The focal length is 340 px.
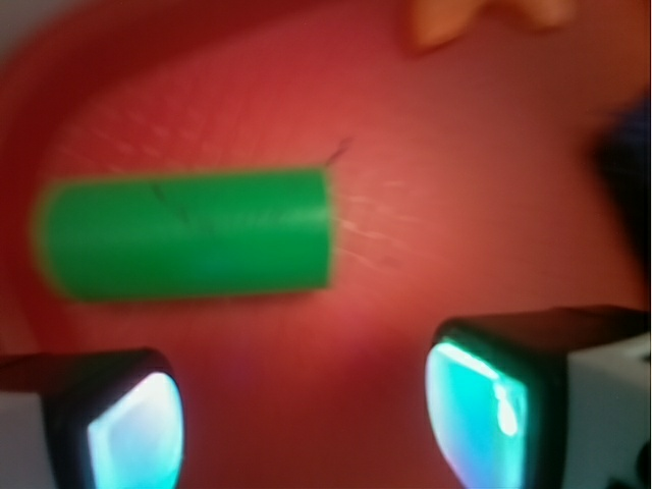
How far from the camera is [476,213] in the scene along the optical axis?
0.107 meters

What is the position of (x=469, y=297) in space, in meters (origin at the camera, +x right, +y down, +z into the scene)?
(0.050, 0.015, 0.104)

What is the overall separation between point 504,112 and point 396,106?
0.038 m

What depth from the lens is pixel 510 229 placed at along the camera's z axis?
10.7 centimetres

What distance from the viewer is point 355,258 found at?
0.104m

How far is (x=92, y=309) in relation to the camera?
9.8 centimetres

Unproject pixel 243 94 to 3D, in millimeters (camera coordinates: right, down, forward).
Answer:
(-21, -50, 107)

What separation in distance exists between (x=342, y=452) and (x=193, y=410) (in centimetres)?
4.7

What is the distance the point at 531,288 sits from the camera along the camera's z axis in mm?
105

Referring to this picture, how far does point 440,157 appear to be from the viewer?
0.354 feet

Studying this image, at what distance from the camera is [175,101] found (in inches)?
4.13

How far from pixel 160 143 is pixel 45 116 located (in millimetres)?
41

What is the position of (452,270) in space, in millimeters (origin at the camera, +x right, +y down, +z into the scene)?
(45, 7, 105)

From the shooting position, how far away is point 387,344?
0.102m

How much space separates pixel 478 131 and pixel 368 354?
3.19 inches

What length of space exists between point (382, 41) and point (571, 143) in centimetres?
7.5

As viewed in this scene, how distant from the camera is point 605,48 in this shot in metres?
0.115

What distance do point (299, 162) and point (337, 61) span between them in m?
0.037
